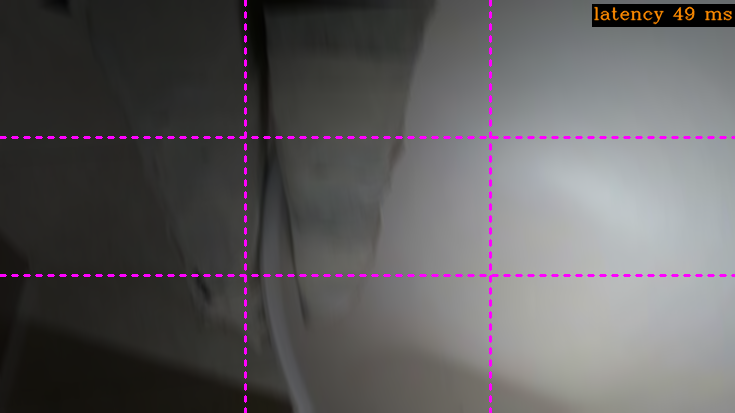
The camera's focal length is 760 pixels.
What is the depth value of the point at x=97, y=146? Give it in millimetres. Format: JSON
{"estimate_mm": 1117}

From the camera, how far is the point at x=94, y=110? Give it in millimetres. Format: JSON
{"estimate_mm": 1129}

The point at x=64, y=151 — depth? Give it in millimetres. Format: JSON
{"estimate_mm": 1103}

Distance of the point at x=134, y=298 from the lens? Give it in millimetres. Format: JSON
{"estimate_mm": 1075}

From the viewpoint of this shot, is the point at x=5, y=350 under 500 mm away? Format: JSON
{"estimate": false}

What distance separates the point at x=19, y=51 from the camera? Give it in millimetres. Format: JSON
{"estimate_mm": 1123}

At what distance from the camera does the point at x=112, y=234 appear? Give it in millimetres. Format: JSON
{"estimate_mm": 1090}

